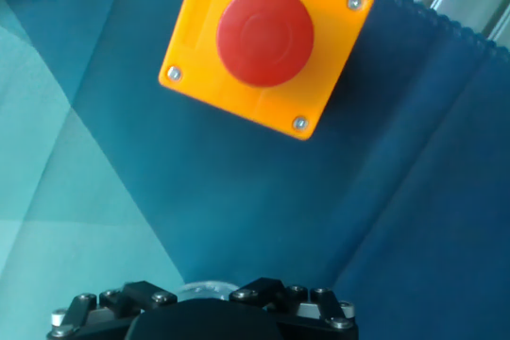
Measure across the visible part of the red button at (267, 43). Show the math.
Physical size ≈ 3.8 cm
Opposite edges: (217, 43), (313, 43)
Apparent size = 313 − 217 = 96 px
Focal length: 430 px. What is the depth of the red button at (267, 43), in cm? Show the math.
Distance from the camera = focal length × physical size / apparent size = 430 × 3.8 / 96 = 17.0 cm
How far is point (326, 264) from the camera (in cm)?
28.9
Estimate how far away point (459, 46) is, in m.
0.249
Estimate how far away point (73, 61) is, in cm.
26.4
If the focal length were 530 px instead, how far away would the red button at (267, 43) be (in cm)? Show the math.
Distance from the camera = focal length × physical size / apparent size = 530 × 3.8 / 96 = 21.0 cm
